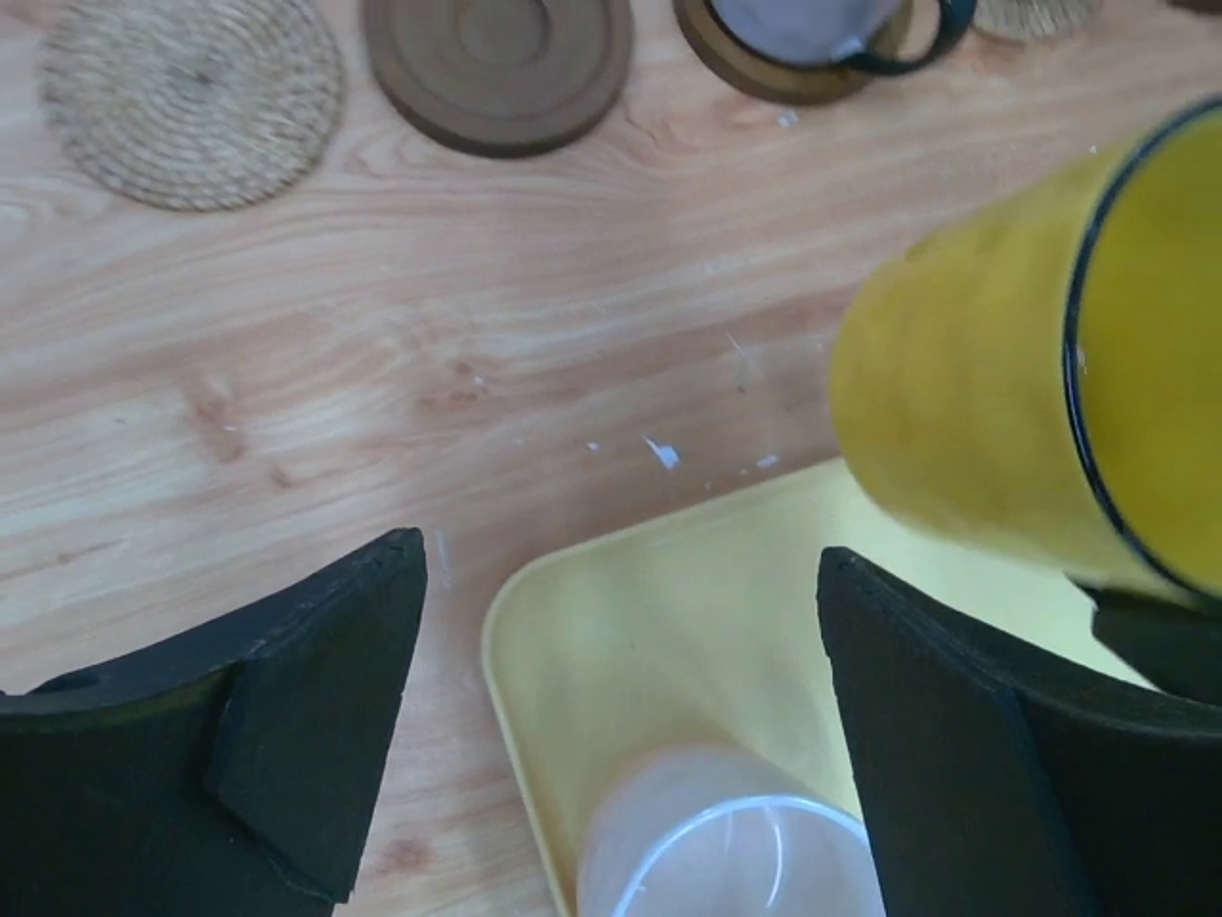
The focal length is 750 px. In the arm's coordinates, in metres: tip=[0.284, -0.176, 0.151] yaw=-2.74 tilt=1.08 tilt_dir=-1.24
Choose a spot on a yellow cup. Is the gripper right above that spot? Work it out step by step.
Yellow cup: pixel (1024, 402)
Where the gripper would land: (573, 585)
Error right in the picture ≈ 0.063 m
Error up in the picture ≈ 0.025 m
Picture right, in the arm's axes = (cos(yaw), sin(yaw)) = (cos(-2.74), sin(-2.74)) = (-0.920, -0.391)
Picture up, in the arm's axes = (-sin(yaw), cos(yaw)) = (0.391, -0.920)
Move = error right × picture right + error up × picture up = 0.063 × (-0.920, -0.391) + 0.025 × (0.391, -0.920) = (-0.048, -0.048) m
Target = tip + move = (0.284, -0.176) + (-0.048, -0.048) = (0.236, -0.224) m
Length of the move = √((-0.048)² + (-0.048)²) = 0.068 m
Lined up (within 0.02 m)? 0.068 ≥ 0.02, so no
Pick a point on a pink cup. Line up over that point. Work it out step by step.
Pink cup: pixel (736, 849)
Where the gripper would land: (573, 585)
Error right in the picture ≈ 0.061 m
Error up in the picture ≈ -0.091 m
Picture right, in the arm's axes = (cos(yaw), sin(yaw)) = (cos(-2.74), sin(-2.74)) = (-0.920, -0.391)
Picture up, in the arm's axes = (-sin(yaw), cos(yaw)) = (0.391, -0.920)
Move = error right × picture right + error up × picture up = 0.061 × (-0.920, -0.391) + (-0.091) × (0.391, -0.920) = (-0.092, 0.060) m
Target = tip + move = (0.284, -0.176) + (-0.092, 0.060) = (0.192, -0.116) m
Length of the move = √((-0.092)² + 0.060²) = 0.110 m
Lined up before moving (within 0.02 m)? 0.110 ≥ 0.02, so no
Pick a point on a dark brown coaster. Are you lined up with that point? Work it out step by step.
Dark brown coaster: pixel (499, 58)
Where the gripper would land: (573, 585)
Error right in the picture ≈ -0.039 m
Error up in the picture ≈ 0.210 m
Picture right, in the arm's axes = (cos(yaw), sin(yaw)) = (cos(-2.74), sin(-2.74)) = (-0.920, -0.391)
Picture up, in the arm's axes = (-sin(yaw), cos(yaw)) = (0.391, -0.920)
Move = error right × picture right + error up × picture up = -0.039 × (-0.920, -0.391) + 0.210 × (0.391, -0.920) = (0.118, -0.178) m
Target = tip + move = (0.284, -0.176) + (0.118, -0.178) = (0.402, -0.354) m
Length of the move = √(0.118² + (-0.178)²) = 0.214 m
Lined up (within 0.02 m)? 0.214 ≥ 0.02, so no
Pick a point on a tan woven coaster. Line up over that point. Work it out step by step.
Tan woven coaster: pixel (191, 86)
Where the gripper would land: (573, 585)
Error right in the picture ≈ -0.154 m
Error up in the picture ≈ 0.184 m
Picture right, in the arm's axes = (cos(yaw), sin(yaw)) = (cos(-2.74), sin(-2.74)) = (-0.920, -0.391)
Picture up, in the arm's axes = (-sin(yaw), cos(yaw)) = (0.391, -0.920)
Move = error right × picture right + error up × picture up = -0.154 × (-0.920, -0.391) + 0.184 × (0.391, -0.920) = (0.214, -0.109) m
Target = tip + move = (0.284, -0.176) + (0.214, -0.109) = (0.498, -0.285) m
Length of the move = √(0.214² + (-0.109)²) = 0.240 m
Lined up before moving (within 0.02 m)? 0.240 ≥ 0.02, so no
